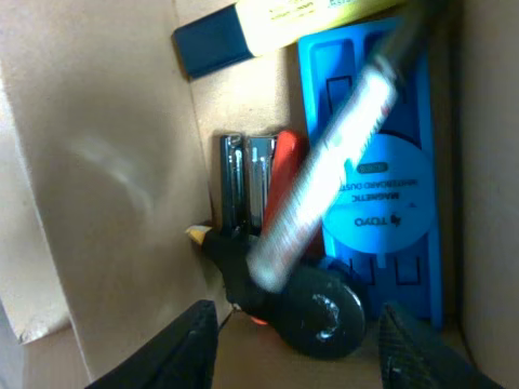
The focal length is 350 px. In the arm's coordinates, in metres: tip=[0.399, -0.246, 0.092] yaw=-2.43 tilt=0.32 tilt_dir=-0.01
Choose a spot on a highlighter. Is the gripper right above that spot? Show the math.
Highlighter: at (254, 26)
Spot straight below the gripper: (330, 232)
Offset right in the picture ≈ -0.038 m
Offset up in the picture ≈ 0.091 m
Picture right, in the arm's axes = (cos(yaw), sin(yaw)) = (cos(-2.43), sin(-2.43)) = (-0.757, -0.653)
Picture up, in the arm's axes = (-sin(yaw), cos(yaw)) = (0.653, -0.757)
Move = offset right * picture right + offset up * picture up = -0.038 * (-0.757, -0.653) + 0.091 * (0.653, -0.757) = (0.088, -0.044) m
Target = tip + move = (0.399, -0.246) + (0.088, -0.044) = (0.487, -0.290) m
Distance to move = sqrt(0.088^2 + (-0.044)^2) = 0.098 m
Lined up (within 0.02 m)? 0.098 >= 0.02, so no
